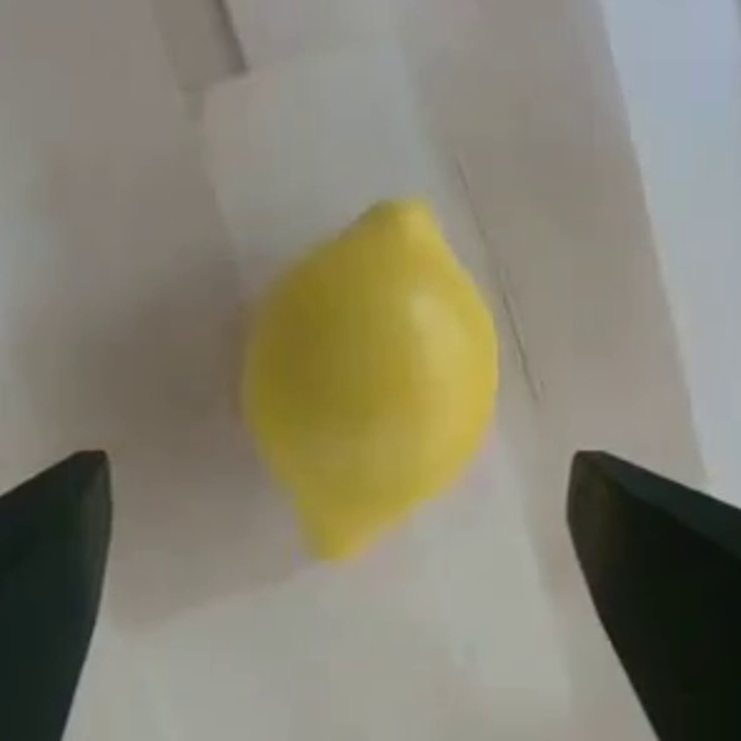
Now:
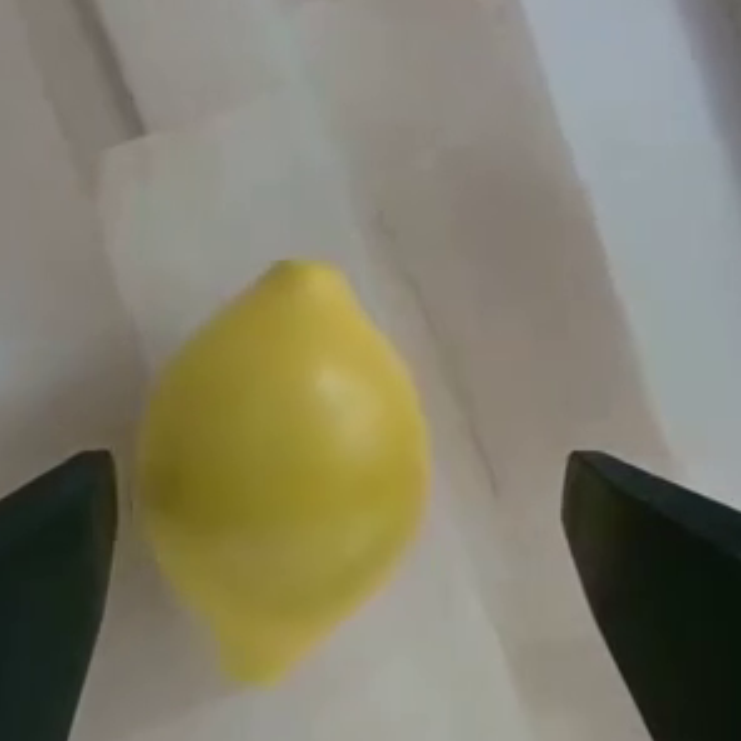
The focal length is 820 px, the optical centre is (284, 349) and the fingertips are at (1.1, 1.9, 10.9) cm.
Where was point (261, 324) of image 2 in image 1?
[362, 258]
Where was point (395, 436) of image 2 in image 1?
[475, 358]
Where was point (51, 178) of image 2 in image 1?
[160, 106]
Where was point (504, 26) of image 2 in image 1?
out of view
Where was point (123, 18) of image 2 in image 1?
out of view
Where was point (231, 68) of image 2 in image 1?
[327, 12]
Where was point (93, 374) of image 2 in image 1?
[194, 284]
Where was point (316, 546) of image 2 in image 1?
[397, 448]
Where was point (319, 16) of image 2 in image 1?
out of view
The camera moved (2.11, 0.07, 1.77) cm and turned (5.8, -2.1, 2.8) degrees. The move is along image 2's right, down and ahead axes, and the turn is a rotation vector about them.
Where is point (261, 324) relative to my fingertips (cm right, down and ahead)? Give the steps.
Same point in image 1: (362, 258)
Lens distortion: small
With the camera's turn undone = (362, 258) rotated by (-5.8, 2.1, -2.8) degrees = (389, 337)
Parallax in x = 389 - 261 = 128 px
Pixels from centre = 389 - 284 = 105 px
Depth = (focal length * move right - pixels from centre * move ahead) / parallax = (820 * 2.11 - 105 * 1.77) / 128 = (1730.2 - 185.85) / 128 = 1544.35 / 128 = 12.1 cm
Right of the camera = (x - centre x) * depth / focal length = (261 - 284) * 12.1 / 820 = -0.3 cm
Down from the camera = (y - centre y) * depth / focal length = (324 - 349) * 12.1 / 820 = -0.4 cm
From the fingertips = (right, down, depth) - fingertips = (-0.3, -0.4, 12.1) - (1.1, 1.9, 10.9) = (-1.4, -2.3, 1.2) cm
Would the fingertips close on that exact spot? no
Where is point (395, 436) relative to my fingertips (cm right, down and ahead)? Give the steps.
Same point in image 1: (475, 358)
Lens distortion: small
With the camera's turn undone = (475, 358) rotated by (-5.8, 2.1, -2.8) degrees = (510, 432)
Parallax in x = 510 - 395 = 115 px
Pixels from centre = 510 - 284 = 226 px
Depth = (focal length * move right - pixels from centre * move ahead) / parallax = (820 * 2.11 - 226 * 1.77) / 115 = (1730.2 - 400.02) / 115 = 1330.18 / 115 = 11.6 cm
Right of the camera = (x - centre x) * depth / focal length = (395 - 284) * 11.6 / 820 = 1.6 cm
Down from the camera = (y - centre y) * depth / focal length = (436 - 349) * 11.6 / 820 = 1.2 cm
From the fingertips = (right, down, depth) - fingertips = (1.6, 1.2, 11.6) - (1.1, 1.9, 10.9) = (0.5, -0.7, 0.7) cm
Would the fingertips close on that exact spot? maybe
